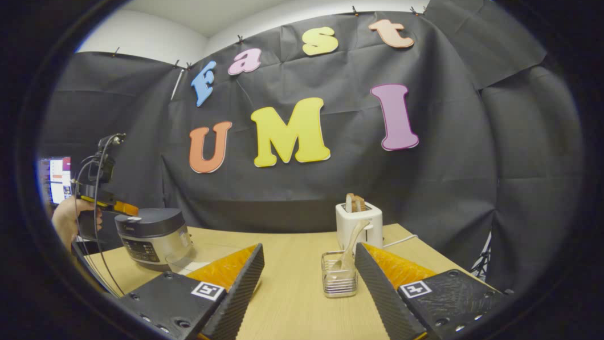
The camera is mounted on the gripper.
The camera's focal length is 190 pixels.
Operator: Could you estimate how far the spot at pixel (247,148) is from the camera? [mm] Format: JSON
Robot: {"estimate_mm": 904}
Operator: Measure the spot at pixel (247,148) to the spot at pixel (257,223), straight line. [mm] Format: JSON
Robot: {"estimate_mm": 422}
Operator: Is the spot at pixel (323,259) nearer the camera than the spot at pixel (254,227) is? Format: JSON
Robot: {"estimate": true}
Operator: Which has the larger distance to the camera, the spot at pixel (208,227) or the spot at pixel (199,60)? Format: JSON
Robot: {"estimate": "spot at pixel (199,60)"}
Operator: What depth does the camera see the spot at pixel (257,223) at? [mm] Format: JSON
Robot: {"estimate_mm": 874}
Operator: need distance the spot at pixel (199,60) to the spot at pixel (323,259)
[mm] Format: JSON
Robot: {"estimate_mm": 1981}
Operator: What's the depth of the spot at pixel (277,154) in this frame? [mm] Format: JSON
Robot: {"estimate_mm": 845}
